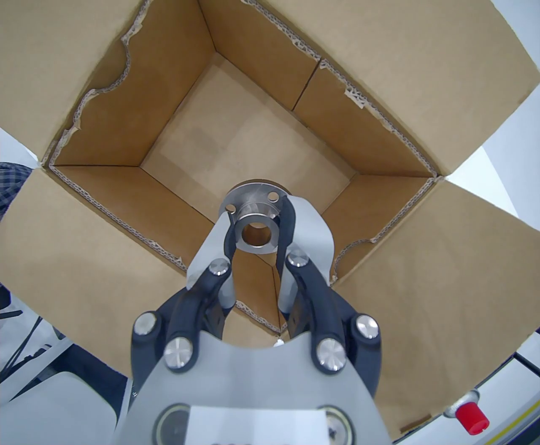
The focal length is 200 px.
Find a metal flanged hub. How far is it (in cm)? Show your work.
Pixel: (254, 203)
Edges: (243, 250), (258, 180)
Span in the image = √((258 − 243)² + (250 − 180)²) = 72 px
True span ≈ 4.9 cm
Depth = focal length × true span / span in the image = 200 × 4.9 / 72 = 13.6 cm
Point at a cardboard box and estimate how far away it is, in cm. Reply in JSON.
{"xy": [150, 107], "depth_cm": 25.1}
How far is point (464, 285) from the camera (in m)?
0.14
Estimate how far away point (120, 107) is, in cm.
20.7
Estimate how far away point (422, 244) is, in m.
0.17
